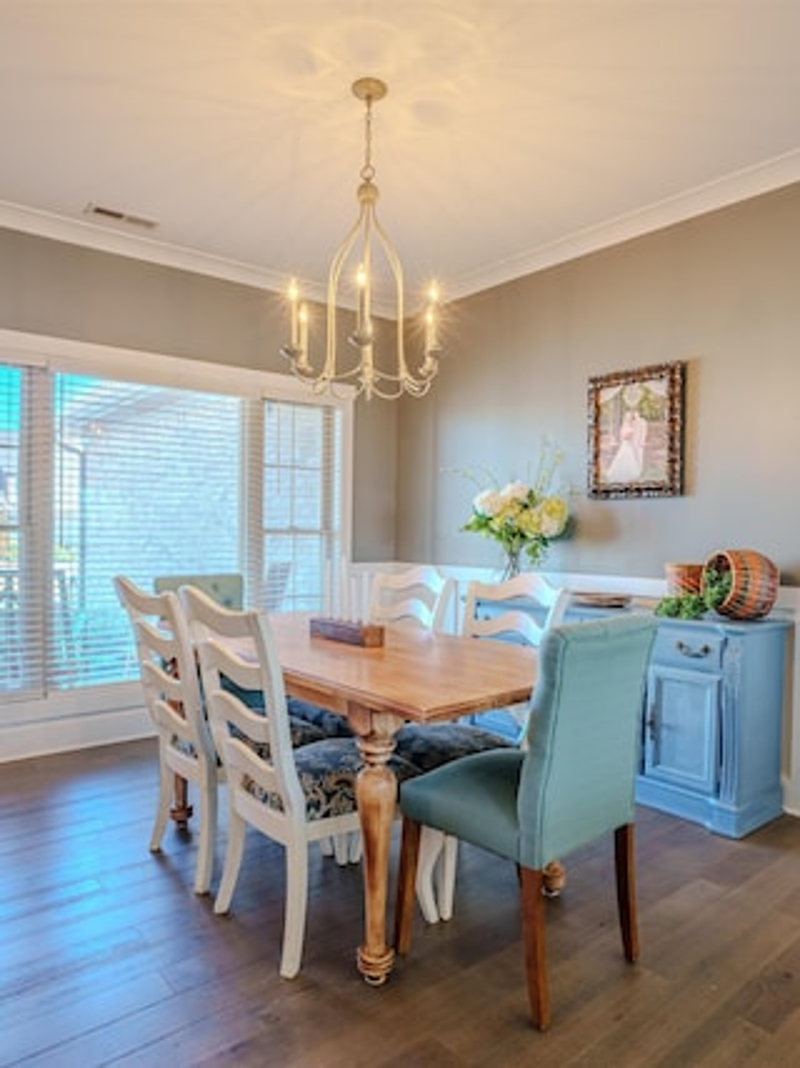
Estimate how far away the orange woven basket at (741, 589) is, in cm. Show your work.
Opposite edges: (702, 582), (780, 582)
True size ≈ 31.5 cm
Size in pixels = 780 − 702 = 78 px
Focal length ≈ 740 px
Distance = focal length × true size ÷ size in pixels = 740 × 31.5 ÷ 78 = 298.8 cm
